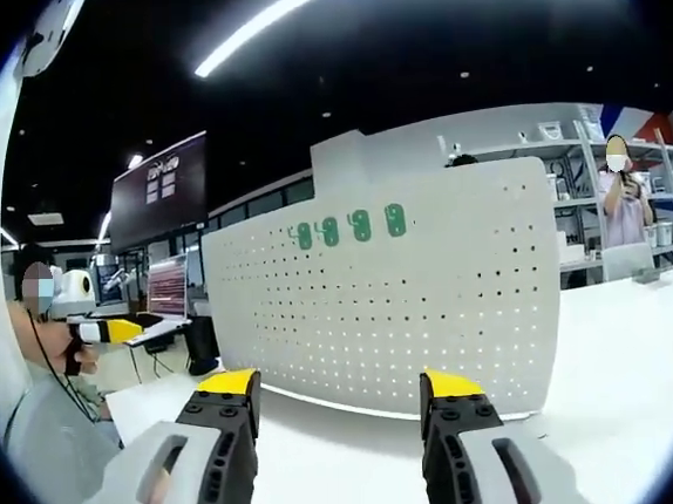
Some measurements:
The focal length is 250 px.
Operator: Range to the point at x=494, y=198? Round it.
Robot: 0.26 m.
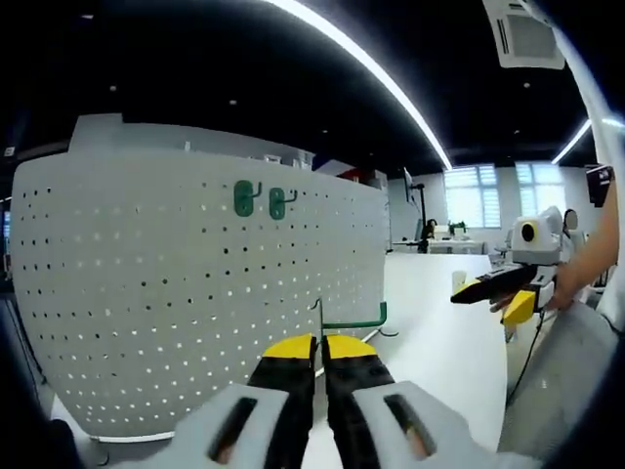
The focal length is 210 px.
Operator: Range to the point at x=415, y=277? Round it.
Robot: 1.02 m.
